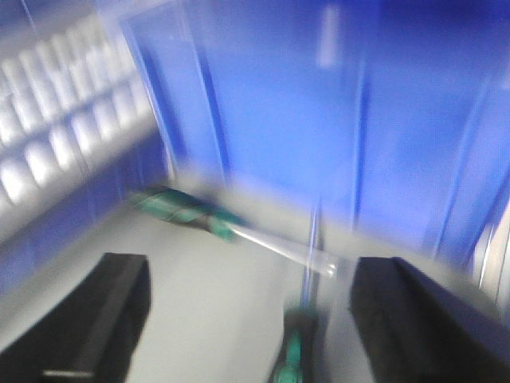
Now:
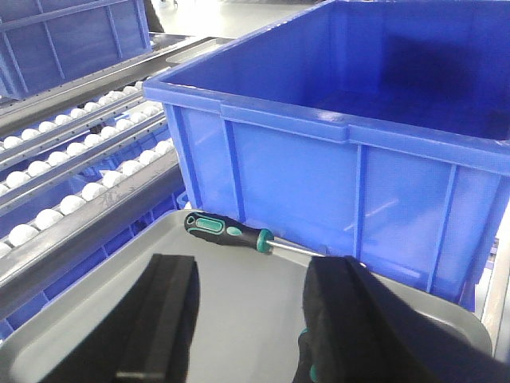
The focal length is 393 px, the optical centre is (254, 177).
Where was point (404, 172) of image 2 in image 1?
[411, 113]
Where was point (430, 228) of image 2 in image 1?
[440, 179]
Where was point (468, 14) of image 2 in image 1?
out of view
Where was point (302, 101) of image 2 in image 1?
hidden
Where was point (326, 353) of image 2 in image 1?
on the gripper
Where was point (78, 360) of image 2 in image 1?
on the gripper
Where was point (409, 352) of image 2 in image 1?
on the gripper
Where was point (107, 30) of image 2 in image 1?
out of view
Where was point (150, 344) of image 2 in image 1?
on the gripper
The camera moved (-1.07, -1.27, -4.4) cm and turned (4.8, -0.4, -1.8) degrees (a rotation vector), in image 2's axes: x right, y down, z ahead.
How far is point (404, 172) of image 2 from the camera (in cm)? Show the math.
Match in image 1: (411, 113)
Lens distortion: small
With the camera's turn undone = (411, 113) rotated by (-4.8, 0.4, 1.8) degrees = (414, 151)
Parallax in y = 151 - 172 = -21 px
Pixels from centre = 151 - 177 = -26 px
Depth = (focal length × move down - pixels from centre × move ahead) / parallax = (393 × (-1.27) - (-26) × (-4.4)) / (-21) = (-499.11 - 114.4) / (-21) = -613.51 / (-21) = 29.2 cm
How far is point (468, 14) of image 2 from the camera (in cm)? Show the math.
Match in image 1: out of view, so can't triangulate
Depth ≈ 60.4 cm
